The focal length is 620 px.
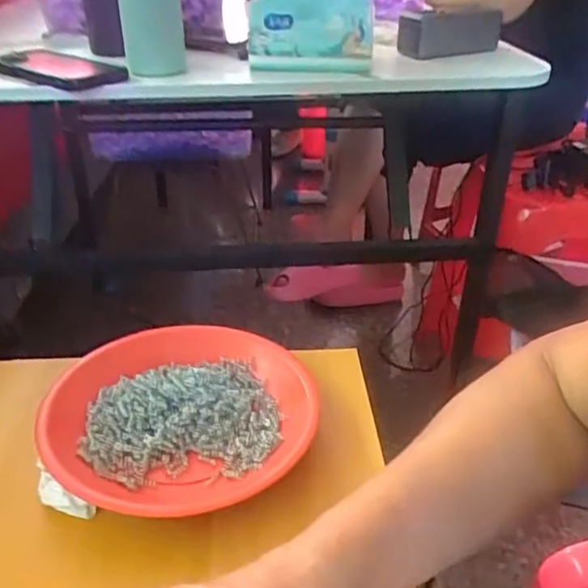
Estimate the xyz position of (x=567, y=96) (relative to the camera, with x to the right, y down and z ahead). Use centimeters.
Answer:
(56.0, -40.4, 126.3)

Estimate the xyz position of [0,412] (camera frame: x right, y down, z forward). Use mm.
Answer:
(-217, 88, 457)

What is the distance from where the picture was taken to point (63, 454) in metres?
0.41

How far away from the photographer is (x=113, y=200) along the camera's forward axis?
163.8 cm

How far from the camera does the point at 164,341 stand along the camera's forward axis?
1.700ft

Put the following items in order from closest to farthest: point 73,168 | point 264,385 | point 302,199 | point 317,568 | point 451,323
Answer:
1. point 317,568
2. point 264,385
3. point 451,323
4. point 73,168
5. point 302,199

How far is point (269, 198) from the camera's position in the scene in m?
2.02

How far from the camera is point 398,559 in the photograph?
309 mm

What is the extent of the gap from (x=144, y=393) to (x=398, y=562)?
8.94 inches

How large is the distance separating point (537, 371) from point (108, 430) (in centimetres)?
29.2

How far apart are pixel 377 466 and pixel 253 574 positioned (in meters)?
0.21

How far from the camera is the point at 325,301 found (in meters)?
1.47

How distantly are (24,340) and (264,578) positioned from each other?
50.18 inches

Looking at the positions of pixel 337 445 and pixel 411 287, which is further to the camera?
pixel 411 287

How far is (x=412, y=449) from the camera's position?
1.130ft

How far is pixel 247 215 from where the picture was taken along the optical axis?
2024 mm

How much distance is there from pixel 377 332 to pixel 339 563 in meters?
1.16

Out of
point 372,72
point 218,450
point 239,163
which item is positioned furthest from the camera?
point 239,163

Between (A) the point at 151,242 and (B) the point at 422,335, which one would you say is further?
(A) the point at 151,242

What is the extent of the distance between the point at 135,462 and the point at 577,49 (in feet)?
3.83

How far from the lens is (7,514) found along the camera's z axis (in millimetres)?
392

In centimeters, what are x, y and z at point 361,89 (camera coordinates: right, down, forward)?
(7.7, -23.3, 70.3)
